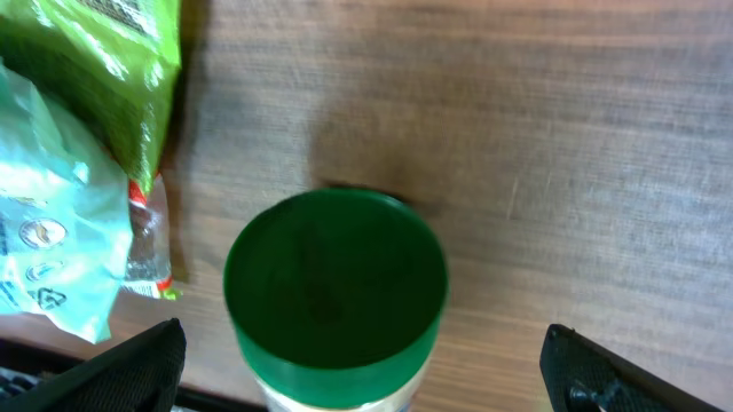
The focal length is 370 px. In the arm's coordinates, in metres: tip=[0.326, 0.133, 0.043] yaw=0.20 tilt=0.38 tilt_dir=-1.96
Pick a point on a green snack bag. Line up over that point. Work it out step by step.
Green snack bag: pixel (93, 47)
Where the gripper would land: (362, 338)
Error right in the image ~ -0.093 m
Error up in the image ~ 0.050 m
Image right, in the arm's axes = (cos(yaw), sin(yaw)) = (cos(0.20), sin(0.20)) = (0.980, 0.199)
Image up, in the arm's axes = (-sin(yaw), cos(yaw)) = (-0.199, 0.980)
Move = error right * image right + error up * image up = -0.093 * (0.980, 0.199) + 0.050 * (-0.199, 0.980) = (-0.101, 0.030) m
Goal = tip + move = (0.326, 0.133) + (-0.101, 0.030) = (0.225, 0.163) m
Length of the move = sqrt((-0.101)**2 + 0.030**2) = 0.105 m
Lined up to begin with (within 0.02 m)? 0.105 >= 0.02, so no
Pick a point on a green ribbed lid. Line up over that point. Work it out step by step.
Green ribbed lid: pixel (337, 275)
Where the gripper would land: (362, 338)
Error right in the image ~ -0.011 m
Error up in the image ~ 0.002 m
Image right, in the arm's axes = (cos(yaw), sin(yaw)) = (cos(0.20), sin(0.20)) = (0.980, 0.199)
Image up, in the arm's axes = (-sin(yaw), cos(yaw)) = (-0.199, 0.980)
Move = error right * image right + error up * image up = -0.011 * (0.980, 0.199) + 0.002 * (-0.199, 0.980) = (-0.011, 0.000) m
Goal = tip + move = (0.326, 0.133) + (-0.011, 0.000) = (0.315, 0.133) m
Length of the move = sqrt((-0.011)**2 + 0.000**2) = 0.011 m
Lined up to begin with (within 0.02 m)? 0.011 < 0.02, so yes
